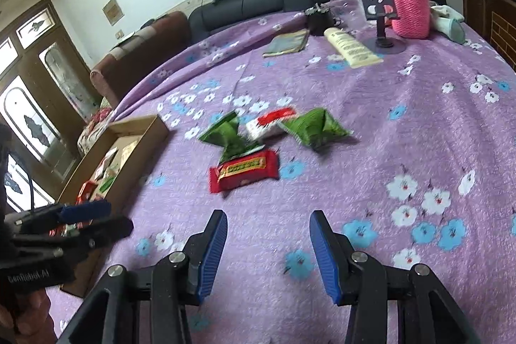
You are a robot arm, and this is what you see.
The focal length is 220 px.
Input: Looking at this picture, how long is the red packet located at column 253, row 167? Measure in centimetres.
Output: 6.9 centimeters
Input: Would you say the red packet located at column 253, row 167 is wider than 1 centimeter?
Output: yes
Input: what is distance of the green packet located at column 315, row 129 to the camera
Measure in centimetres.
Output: 18.7 centimeters
